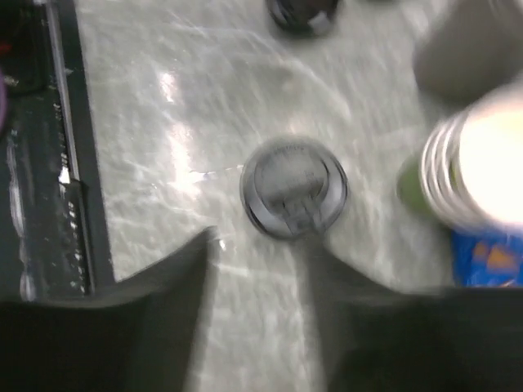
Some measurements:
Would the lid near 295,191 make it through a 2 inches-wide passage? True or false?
False
